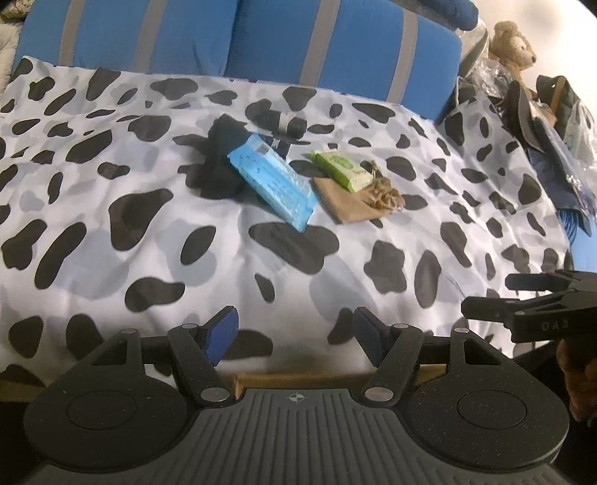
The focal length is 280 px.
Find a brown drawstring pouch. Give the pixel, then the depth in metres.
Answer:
(350, 203), 0.375 metres

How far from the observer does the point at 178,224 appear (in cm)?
28.2

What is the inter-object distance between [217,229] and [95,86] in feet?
1.611

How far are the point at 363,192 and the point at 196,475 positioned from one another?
1.336ft

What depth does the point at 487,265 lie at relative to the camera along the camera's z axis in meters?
0.388

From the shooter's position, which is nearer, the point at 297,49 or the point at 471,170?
the point at 297,49

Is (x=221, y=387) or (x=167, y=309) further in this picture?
(x=167, y=309)

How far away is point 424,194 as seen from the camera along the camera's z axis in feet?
1.453

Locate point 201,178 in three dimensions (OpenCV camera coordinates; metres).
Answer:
(-0.122, -0.090, 0.336)

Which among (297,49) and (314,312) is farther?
(297,49)

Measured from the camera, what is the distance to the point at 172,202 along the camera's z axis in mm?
295

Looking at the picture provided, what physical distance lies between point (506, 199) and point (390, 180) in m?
0.343

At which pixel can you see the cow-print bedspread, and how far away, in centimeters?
(149, 238), 26.0 centimeters

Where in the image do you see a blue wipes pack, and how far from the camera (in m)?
(270, 183), 0.320 m

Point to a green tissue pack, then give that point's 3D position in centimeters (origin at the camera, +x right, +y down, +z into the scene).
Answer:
(343, 170), at (7.2, -11.9, 40.6)

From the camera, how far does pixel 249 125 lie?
0.471 meters

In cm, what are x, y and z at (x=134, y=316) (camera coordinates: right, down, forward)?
(-15.1, 6.3, 22.1)

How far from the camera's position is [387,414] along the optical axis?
0.052 metres

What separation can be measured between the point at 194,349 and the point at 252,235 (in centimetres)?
23.0

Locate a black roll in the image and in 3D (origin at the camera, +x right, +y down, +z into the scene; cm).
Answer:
(283, 121), at (-2.4, -23.0, 46.8)

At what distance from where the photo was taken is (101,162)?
0.303 metres

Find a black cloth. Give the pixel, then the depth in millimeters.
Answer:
(220,164), 298 millimeters

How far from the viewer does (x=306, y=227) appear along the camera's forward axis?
0.338m
